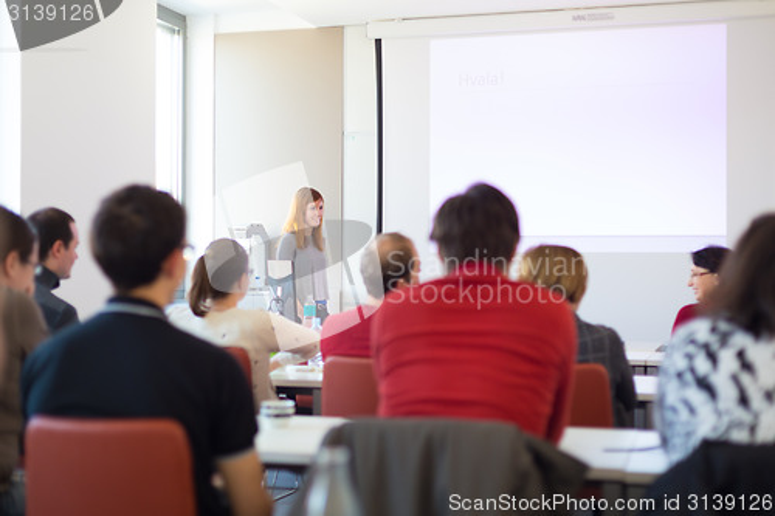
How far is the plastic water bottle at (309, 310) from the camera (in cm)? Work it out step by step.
Endpoints: (310, 295), (310, 328)
True span ~ 18.3 cm
Span in the image = 328 - 295 = 33 px
Focal length ~ 870 px
Distance from the camera = focal length * true span / span in the image = 870 * 18.3 / 33 = 482.5 cm
